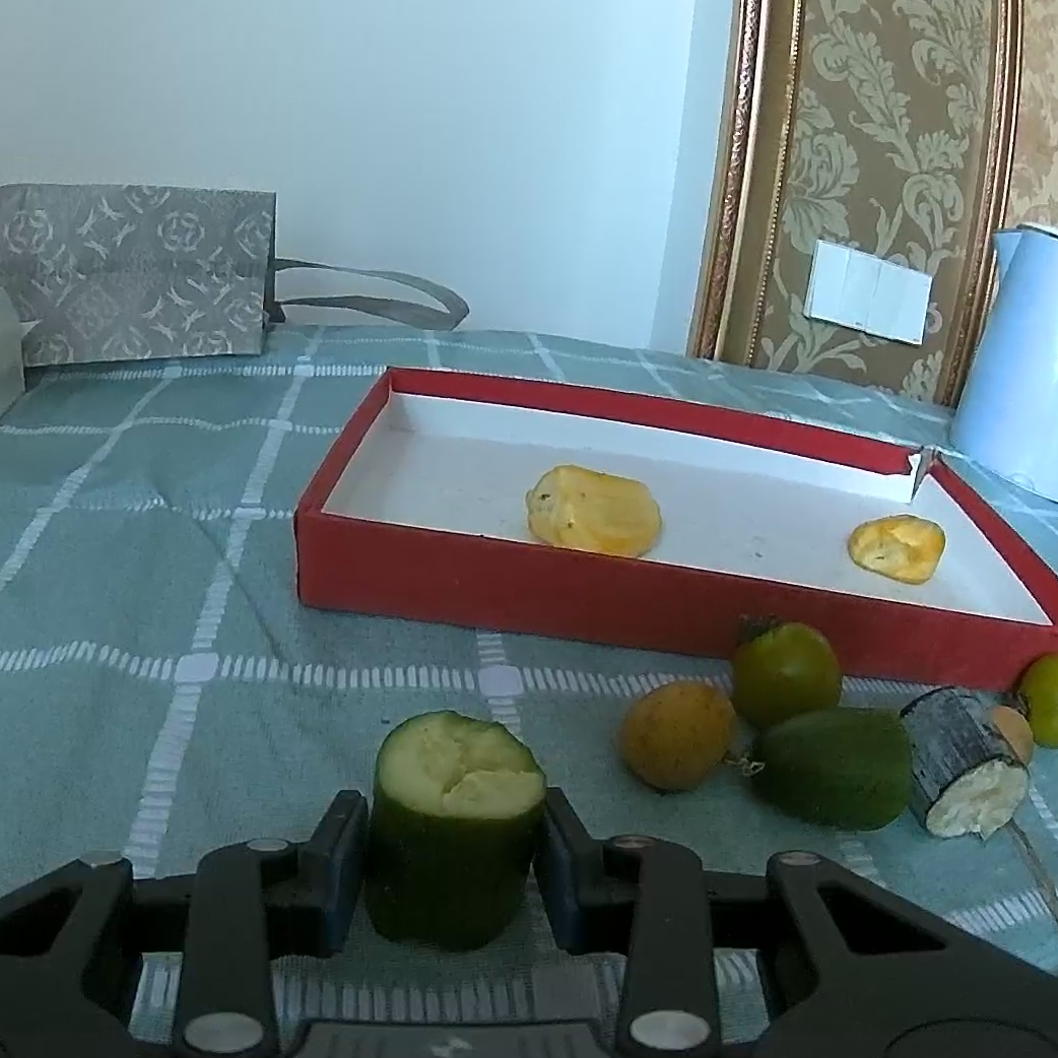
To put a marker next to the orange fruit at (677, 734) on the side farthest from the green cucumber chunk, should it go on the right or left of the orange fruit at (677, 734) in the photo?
Right
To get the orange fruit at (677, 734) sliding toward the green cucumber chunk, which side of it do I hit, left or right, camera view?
Right
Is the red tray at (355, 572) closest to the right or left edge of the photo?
Left
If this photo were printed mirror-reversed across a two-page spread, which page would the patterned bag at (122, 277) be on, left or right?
Right
